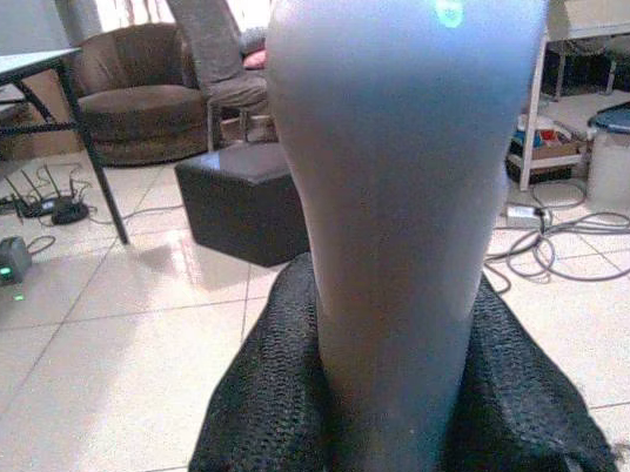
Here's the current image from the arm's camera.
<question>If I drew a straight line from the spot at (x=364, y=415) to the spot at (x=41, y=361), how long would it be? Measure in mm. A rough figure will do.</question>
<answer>1333</answer>
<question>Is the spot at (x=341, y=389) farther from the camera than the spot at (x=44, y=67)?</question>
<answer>Nope.</answer>
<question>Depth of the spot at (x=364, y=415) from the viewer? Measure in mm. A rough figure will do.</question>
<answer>60</answer>
